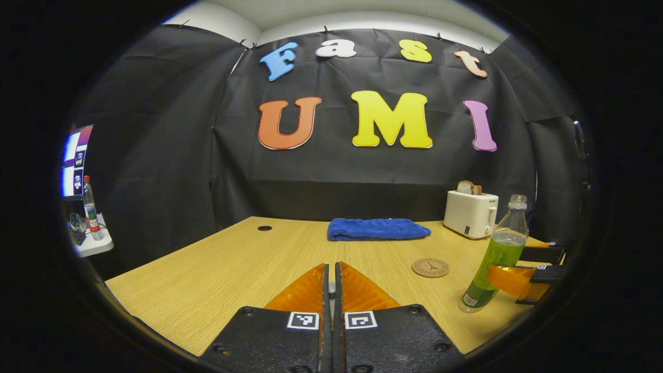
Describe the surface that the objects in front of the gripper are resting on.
They are resting on a light wooden tabletop.

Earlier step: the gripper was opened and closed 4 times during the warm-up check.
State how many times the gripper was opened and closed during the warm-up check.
4 times

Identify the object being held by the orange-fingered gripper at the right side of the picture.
It is a clear plastic bottle with green liquid in it.

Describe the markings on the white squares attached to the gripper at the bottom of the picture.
Black-and-white square fiducial patterns

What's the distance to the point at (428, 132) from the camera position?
0.635 metres

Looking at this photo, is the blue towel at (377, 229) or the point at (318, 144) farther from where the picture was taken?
the point at (318, 144)

